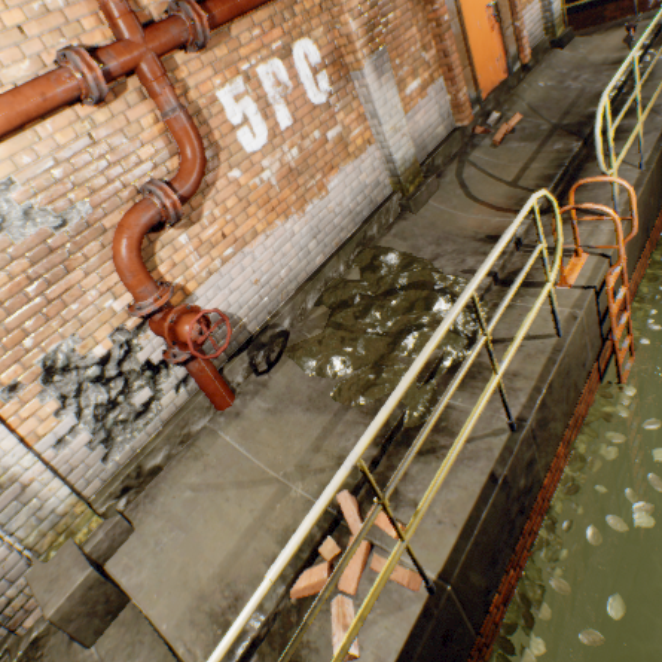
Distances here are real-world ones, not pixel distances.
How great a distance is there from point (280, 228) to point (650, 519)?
12.8 ft

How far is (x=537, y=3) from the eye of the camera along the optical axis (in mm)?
8034

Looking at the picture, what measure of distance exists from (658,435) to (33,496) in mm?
8226

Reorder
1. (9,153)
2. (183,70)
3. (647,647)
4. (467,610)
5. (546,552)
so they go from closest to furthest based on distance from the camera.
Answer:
1. (9,153)
2. (467,610)
3. (183,70)
4. (546,552)
5. (647,647)

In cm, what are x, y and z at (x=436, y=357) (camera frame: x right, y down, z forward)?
(90, 21, 428)

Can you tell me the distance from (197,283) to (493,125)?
5.25 m

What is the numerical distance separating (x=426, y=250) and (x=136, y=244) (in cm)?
324

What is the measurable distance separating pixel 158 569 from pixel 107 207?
266 cm

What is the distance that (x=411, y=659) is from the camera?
9.23 feet

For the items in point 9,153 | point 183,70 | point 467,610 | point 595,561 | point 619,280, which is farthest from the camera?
point 595,561

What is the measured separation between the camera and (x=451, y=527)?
3.27m

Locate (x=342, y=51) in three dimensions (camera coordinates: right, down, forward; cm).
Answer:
(12, -298, 482)

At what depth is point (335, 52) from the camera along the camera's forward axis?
188 inches

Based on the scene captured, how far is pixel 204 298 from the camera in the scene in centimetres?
409

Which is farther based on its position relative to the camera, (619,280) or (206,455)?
(619,280)

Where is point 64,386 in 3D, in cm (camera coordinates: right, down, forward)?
(-193, 39, 335)

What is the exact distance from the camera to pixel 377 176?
5571 millimetres

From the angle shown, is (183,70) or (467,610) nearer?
(467,610)

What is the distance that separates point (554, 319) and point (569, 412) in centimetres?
86

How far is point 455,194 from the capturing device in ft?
19.7

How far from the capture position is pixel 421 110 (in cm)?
603

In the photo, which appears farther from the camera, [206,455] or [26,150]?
[206,455]

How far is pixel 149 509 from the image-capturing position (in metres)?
3.75
